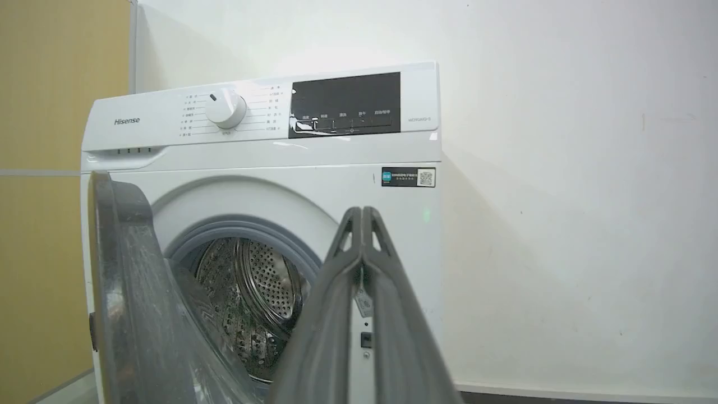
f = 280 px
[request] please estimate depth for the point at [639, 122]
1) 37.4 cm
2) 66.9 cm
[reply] 2
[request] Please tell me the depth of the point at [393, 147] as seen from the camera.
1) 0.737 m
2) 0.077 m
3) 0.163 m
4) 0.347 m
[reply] 4
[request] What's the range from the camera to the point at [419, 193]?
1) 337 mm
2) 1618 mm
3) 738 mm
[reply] 1
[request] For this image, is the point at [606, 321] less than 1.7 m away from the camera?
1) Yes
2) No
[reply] 1
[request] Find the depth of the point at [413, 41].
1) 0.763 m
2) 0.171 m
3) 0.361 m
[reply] 1
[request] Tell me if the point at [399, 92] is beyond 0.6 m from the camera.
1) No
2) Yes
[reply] 1
